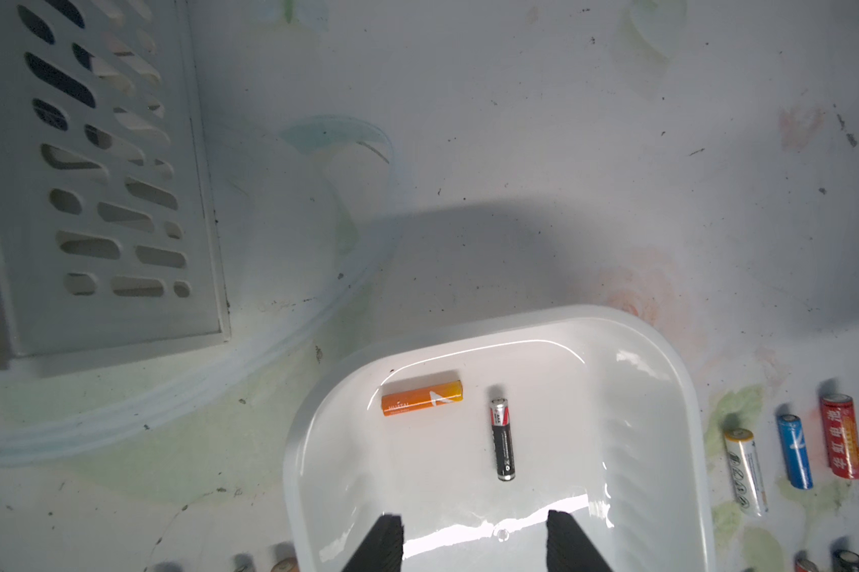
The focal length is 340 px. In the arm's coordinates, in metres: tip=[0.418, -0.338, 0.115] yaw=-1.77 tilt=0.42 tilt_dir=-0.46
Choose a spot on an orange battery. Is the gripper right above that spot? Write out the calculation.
Orange battery: pixel (445, 393)
Where the gripper would land: (455, 406)
Error right in the picture ≈ -0.006 m
Error up in the picture ≈ 0.009 m
Picture right, in the arm's axes = (cos(yaw), sin(yaw)) = (cos(-1.77), sin(-1.77)) = (-0.198, -0.980)
Picture up, in the arm's axes = (-sin(yaw), cos(yaw)) = (0.980, -0.198)
Move = error right × picture right + error up × picture up = -0.006 × (-0.198, -0.980) + 0.009 × (0.980, -0.198) = (0.010, 0.004) m
New position = tip + move = (0.418, -0.338) + (0.010, 0.004) = (0.428, -0.334) m
Distance to move = √(0.010² + 0.004²) = 0.011 m
Lined up (within 0.02 m)? 0.011 < 0.02, so yes
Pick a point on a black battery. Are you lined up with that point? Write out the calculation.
Black battery: pixel (847, 562)
Where the gripper would land: (455, 406)
Error right in the picture ≈ 0.252 m
Error up in the picture ≈ -0.103 m
Picture right, in the arm's axes = (cos(yaw), sin(yaw)) = (cos(-1.77), sin(-1.77)) = (-0.198, -0.980)
Picture up, in the arm's axes = (-sin(yaw), cos(yaw)) = (0.980, -0.198)
Move = error right × picture right + error up × picture up = 0.252 × (-0.198, -0.980) + (-0.103) × (0.980, -0.198) = (-0.151, -0.227) m
New position = tip + move = (0.418, -0.338) + (-0.151, -0.227) = (0.267, -0.565) m
Distance to move = √((-0.151)² + (-0.227)²) = 0.273 m
Lined up (within 0.02 m)? 0.273 ≥ 0.02, so no
